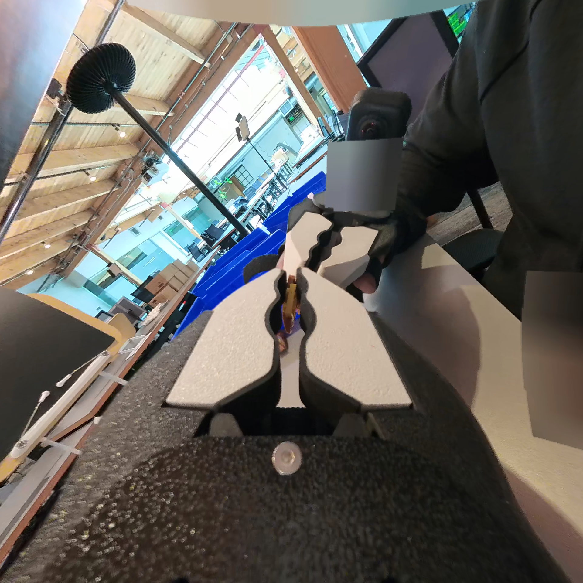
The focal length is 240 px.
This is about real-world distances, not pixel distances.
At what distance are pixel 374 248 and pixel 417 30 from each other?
79.6cm

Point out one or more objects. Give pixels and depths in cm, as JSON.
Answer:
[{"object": "white table", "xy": [441, 331], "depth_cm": 23.3}]

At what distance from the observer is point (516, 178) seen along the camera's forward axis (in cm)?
23.1

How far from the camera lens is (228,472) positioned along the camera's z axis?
47mm

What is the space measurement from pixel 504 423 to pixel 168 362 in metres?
0.206

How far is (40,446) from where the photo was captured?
1.763 meters

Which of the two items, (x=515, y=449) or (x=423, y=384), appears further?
(x=515, y=449)

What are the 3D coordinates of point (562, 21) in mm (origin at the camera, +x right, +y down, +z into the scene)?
(186, -185, 168)

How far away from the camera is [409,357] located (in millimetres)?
76

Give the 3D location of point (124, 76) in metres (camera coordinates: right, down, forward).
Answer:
(-0.919, -1.179, 1.342)

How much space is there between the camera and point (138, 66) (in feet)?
12.316

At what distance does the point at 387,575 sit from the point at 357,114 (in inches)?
9.22

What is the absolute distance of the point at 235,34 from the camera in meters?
4.547

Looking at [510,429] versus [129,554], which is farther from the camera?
[510,429]

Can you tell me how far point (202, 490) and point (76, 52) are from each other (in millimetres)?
4534

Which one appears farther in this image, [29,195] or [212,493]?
[29,195]

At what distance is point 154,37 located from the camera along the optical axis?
356.1 cm

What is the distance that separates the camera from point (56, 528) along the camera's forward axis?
4.3 cm
